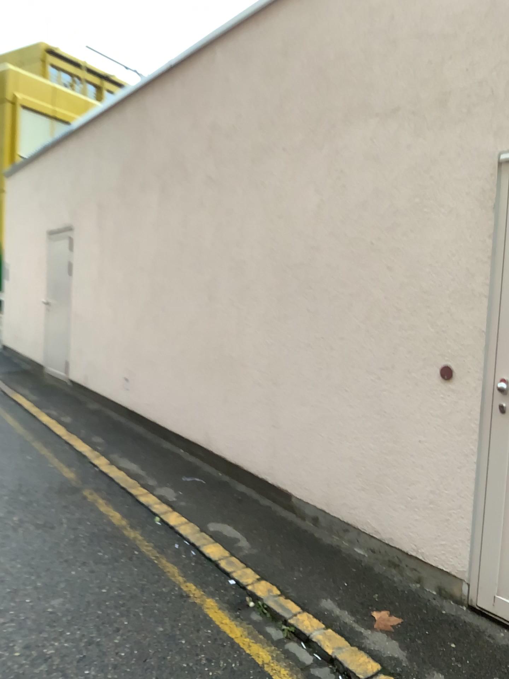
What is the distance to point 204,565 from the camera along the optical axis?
304cm

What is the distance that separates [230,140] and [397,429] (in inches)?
100

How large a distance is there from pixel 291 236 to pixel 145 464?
221 cm

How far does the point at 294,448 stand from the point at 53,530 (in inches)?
60.9

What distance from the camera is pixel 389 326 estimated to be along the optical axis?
10.1 ft

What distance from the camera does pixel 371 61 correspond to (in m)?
3.22

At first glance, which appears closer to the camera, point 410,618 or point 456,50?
point 410,618

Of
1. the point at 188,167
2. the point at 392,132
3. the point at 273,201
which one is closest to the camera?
the point at 392,132

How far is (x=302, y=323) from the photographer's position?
3.66 metres

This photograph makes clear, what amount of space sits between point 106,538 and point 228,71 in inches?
136

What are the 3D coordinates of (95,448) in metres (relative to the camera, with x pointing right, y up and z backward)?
(-1.37, -1.01, -4.94)

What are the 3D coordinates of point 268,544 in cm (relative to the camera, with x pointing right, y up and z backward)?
(8, -121, -326)

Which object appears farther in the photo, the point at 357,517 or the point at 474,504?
the point at 357,517

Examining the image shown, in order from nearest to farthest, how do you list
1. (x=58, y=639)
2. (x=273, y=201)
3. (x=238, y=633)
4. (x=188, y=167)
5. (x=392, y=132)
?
(x=58, y=639)
(x=238, y=633)
(x=392, y=132)
(x=273, y=201)
(x=188, y=167)

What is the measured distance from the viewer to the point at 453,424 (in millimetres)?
2729

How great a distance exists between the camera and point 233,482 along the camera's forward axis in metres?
4.23

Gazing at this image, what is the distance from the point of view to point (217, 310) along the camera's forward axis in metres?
4.43

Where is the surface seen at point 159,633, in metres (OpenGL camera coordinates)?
(-0.40, -1.29, -2.44)

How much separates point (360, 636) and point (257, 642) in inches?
17.7

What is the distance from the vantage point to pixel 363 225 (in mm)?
3234

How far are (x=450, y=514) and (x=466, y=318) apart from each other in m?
0.95

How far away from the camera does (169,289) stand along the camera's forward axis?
4.99 meters
